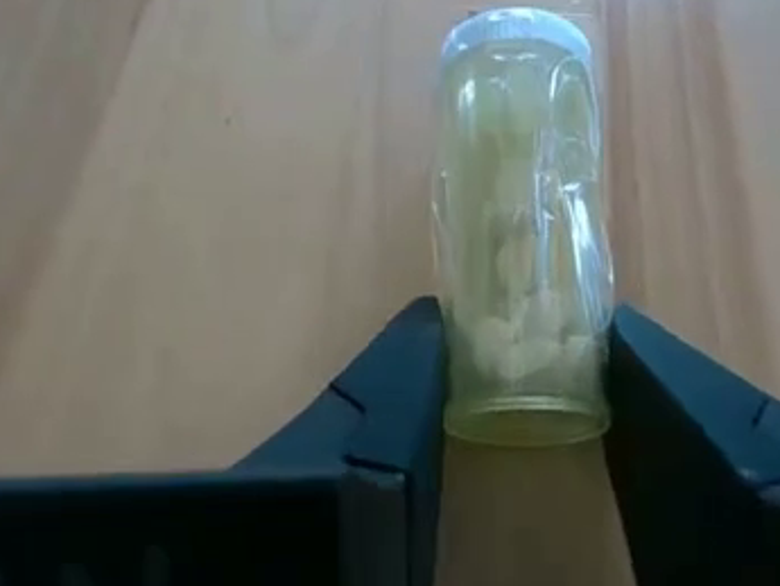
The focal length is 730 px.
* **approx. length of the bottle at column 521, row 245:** 0.068 m
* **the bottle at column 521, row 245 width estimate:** 0.025 m
